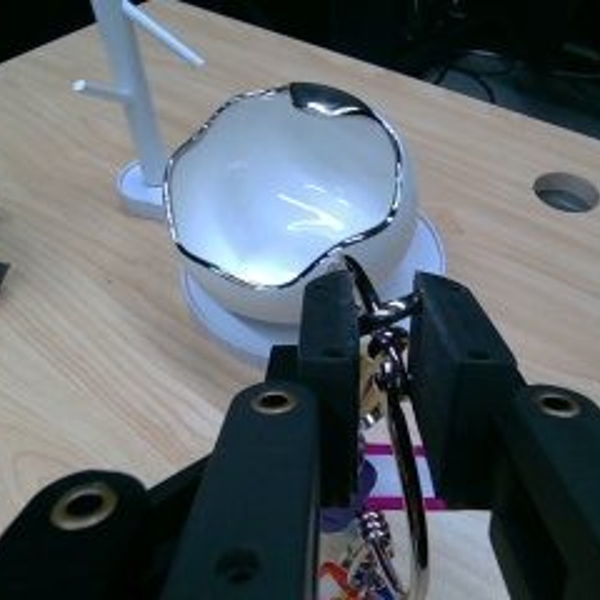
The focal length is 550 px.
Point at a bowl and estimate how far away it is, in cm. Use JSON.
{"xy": [288, 186], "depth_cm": 27.9}
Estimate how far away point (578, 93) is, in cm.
174.6
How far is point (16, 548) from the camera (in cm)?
5.2
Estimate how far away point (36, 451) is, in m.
0.28
